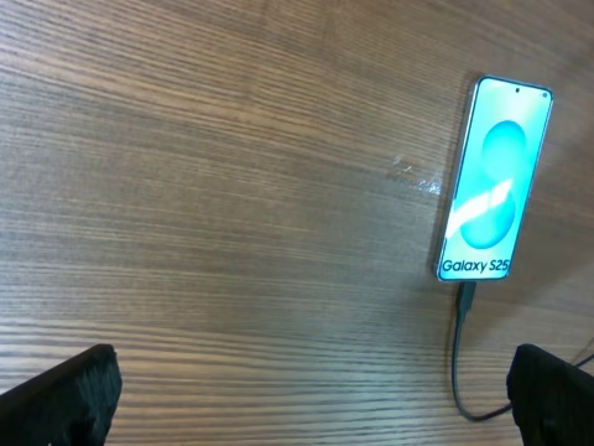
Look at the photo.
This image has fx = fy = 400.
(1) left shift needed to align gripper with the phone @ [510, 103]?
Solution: no
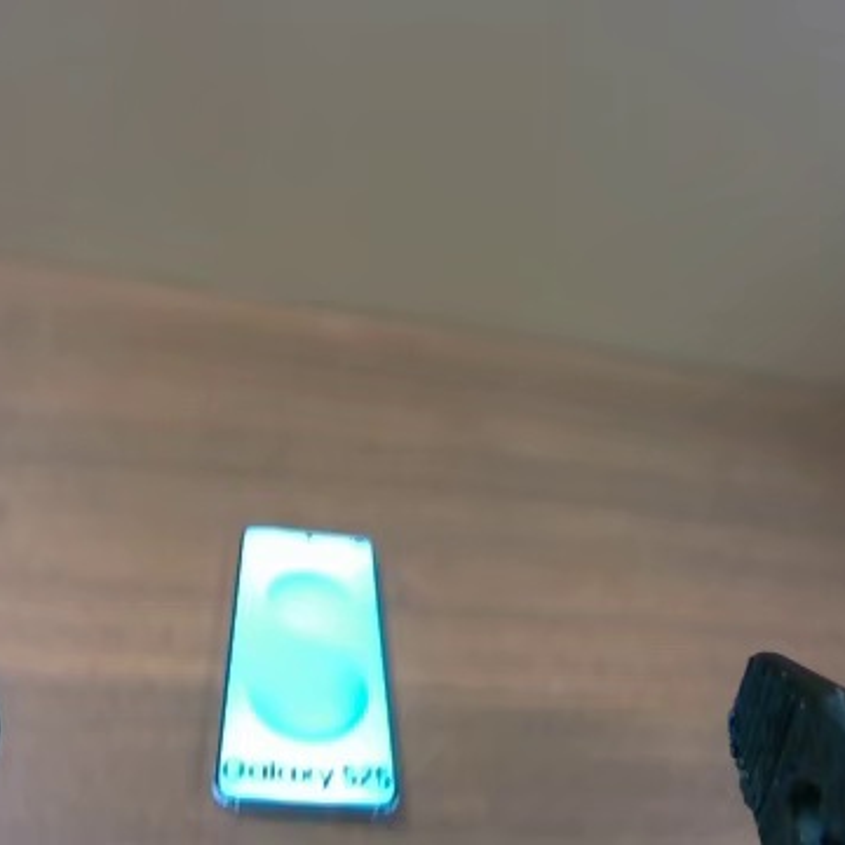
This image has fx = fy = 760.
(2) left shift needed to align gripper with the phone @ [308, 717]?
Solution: yes
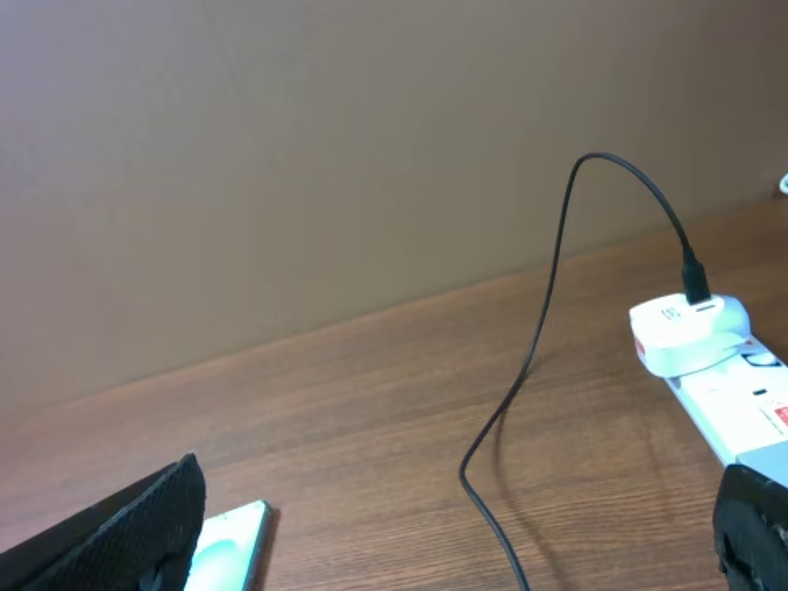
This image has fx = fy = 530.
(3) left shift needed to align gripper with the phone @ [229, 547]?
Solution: yes
